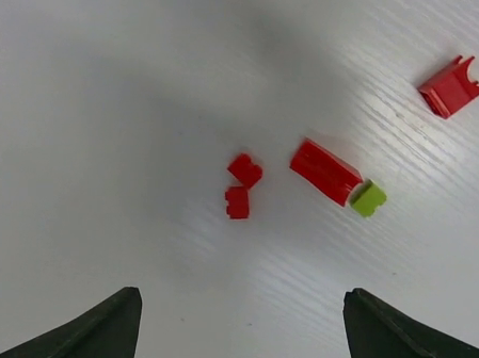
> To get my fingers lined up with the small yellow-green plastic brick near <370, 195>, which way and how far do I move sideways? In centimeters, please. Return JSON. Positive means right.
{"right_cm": 6.4}
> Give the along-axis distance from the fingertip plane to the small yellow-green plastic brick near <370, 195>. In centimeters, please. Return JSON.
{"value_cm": 7.1}
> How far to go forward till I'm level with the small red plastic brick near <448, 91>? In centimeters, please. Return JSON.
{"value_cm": 8.4}
